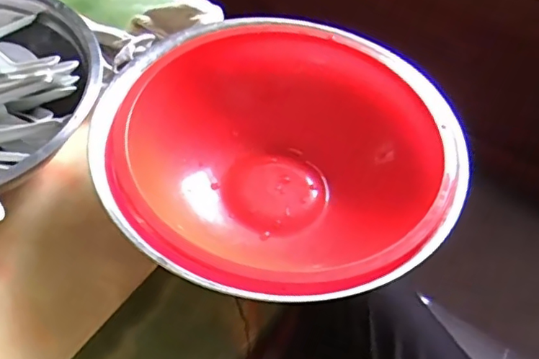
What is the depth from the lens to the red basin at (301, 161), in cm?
44.6
